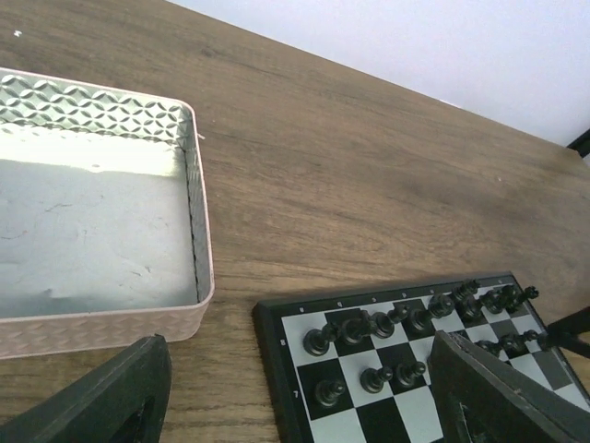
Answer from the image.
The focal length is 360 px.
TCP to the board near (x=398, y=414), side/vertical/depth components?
Right 6.4cm, then down 13.7cm, then forward 8.7cm.
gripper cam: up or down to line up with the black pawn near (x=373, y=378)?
Down.
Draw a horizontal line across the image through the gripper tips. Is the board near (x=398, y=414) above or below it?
Below.
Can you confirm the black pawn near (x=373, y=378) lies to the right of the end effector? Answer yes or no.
Yes.
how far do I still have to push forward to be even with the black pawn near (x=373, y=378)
About 9.7cm.
